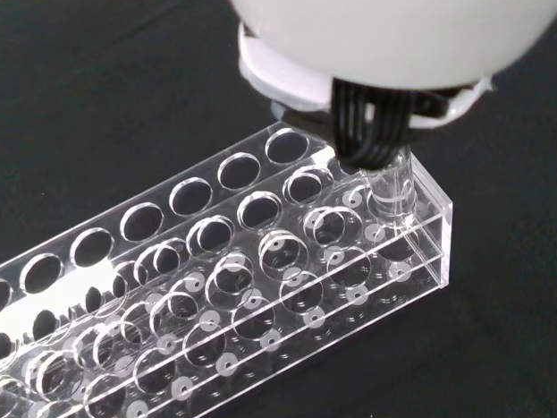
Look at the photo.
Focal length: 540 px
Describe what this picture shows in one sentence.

A white gripper with a black ribbed tip reaches over one end of a clear plastic rack with rows of round holes, set on a dark surface.

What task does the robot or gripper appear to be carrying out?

It seems to be placing a clear tube into a rack or taking one out.

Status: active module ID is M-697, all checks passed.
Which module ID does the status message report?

M-697

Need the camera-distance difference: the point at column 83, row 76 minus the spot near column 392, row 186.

200 millimetres

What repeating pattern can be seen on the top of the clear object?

Rows of round holes

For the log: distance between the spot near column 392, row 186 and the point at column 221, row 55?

219 millimetres

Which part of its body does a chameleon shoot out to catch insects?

Its tongue

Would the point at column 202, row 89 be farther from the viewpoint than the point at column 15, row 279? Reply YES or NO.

YES

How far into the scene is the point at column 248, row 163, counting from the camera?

249 millimetres

